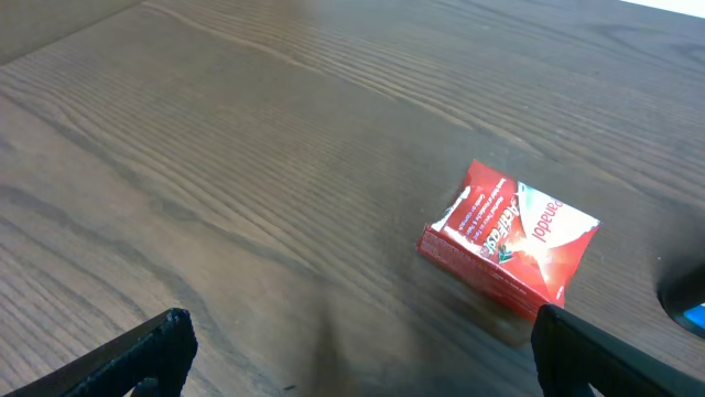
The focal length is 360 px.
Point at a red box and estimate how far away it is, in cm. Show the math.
Pixel: (508, 238)
Endpoints: (445, 211), (571, 274)
Size in the image = √((571 − 445)² + (274 − 211)²) = 141 px
Actual size ≈ 7.5 cm
Depth = focal length × actual size ÷ size in the image = 360 × 7.5 ÷ 141 = 19.1 cm
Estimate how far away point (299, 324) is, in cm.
20.7
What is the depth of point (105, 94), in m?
0.337
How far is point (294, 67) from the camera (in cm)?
36.4
